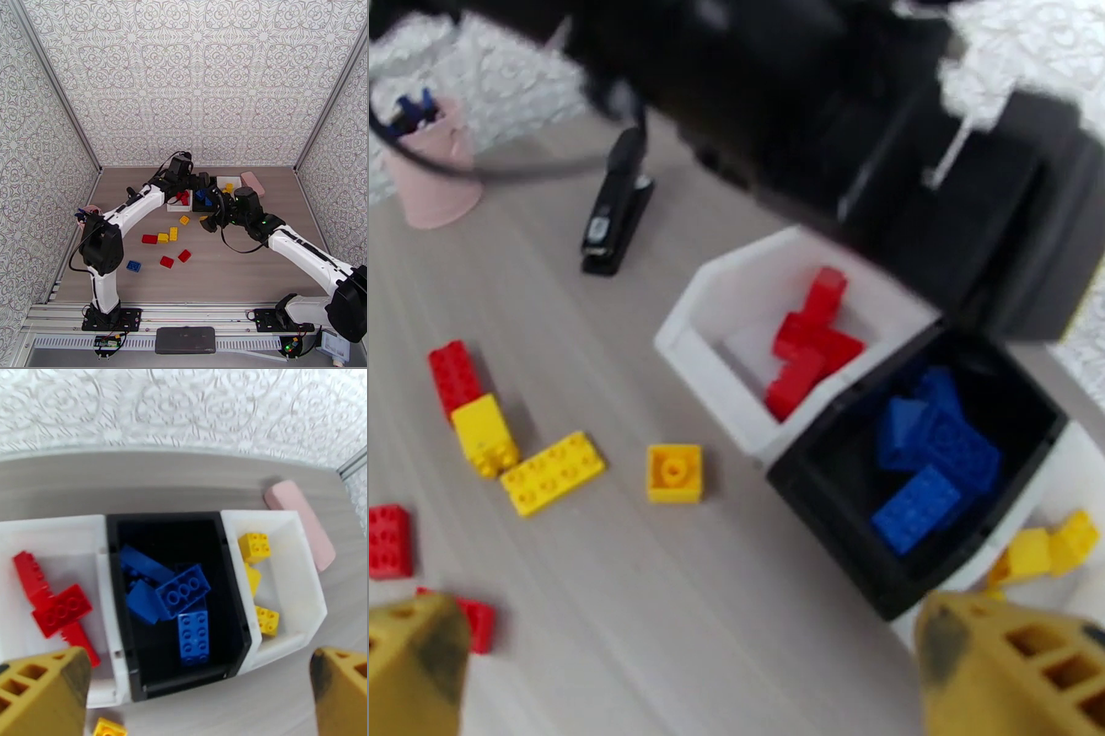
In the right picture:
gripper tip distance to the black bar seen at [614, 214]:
39 cm
